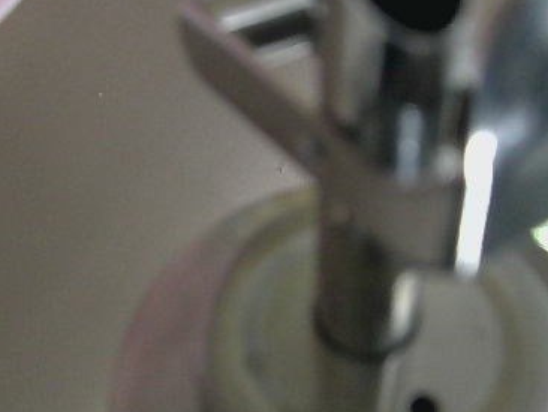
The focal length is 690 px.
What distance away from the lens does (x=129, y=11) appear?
290 mm

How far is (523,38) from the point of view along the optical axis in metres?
0.092

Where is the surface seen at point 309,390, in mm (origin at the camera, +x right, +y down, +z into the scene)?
(7, 35, 132)

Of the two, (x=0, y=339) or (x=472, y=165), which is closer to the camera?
(x=472, y=165)

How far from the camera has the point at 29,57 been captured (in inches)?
10.29

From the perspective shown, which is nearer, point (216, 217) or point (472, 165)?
point (472, 165)

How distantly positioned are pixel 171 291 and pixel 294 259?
3.6 centimetres

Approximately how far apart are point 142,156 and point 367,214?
0.256 meters

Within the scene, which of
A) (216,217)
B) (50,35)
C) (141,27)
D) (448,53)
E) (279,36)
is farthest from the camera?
(216,217)

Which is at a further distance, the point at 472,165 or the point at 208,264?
the point at 208,264

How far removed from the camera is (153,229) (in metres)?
0.387

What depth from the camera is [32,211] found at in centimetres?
30.4

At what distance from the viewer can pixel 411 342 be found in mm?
138

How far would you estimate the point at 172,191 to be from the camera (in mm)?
384

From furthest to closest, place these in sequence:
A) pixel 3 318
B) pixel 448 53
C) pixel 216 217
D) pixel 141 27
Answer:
pixel 216 217 → pixel 3 318 → pixel 141 27 → pixel 448 53

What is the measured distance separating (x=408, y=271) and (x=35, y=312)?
0.264 meters

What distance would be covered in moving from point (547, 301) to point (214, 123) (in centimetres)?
25.7

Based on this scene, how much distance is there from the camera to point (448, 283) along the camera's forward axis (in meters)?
0.150

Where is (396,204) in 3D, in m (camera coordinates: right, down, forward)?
(0.018, 0.000, 0.102)

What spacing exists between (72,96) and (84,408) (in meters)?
0.216

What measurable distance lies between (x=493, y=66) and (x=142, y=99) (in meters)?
0.251

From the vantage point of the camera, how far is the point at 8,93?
0.262 m

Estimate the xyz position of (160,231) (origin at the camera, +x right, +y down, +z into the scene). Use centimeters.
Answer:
(-6.4, 1.4, 39.4)
